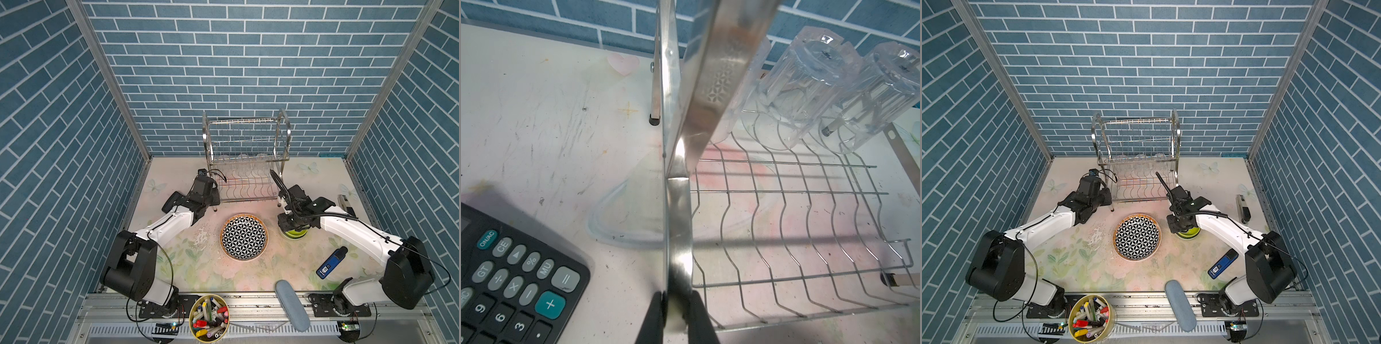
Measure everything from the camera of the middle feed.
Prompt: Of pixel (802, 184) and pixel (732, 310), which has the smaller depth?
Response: Pixel (732, 310).

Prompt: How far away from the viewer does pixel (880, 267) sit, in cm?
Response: ~28.0 centimeters.

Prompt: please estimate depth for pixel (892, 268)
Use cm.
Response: ~28.4 centimeters.

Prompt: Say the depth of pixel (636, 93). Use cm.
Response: ~31.1 centimeters.

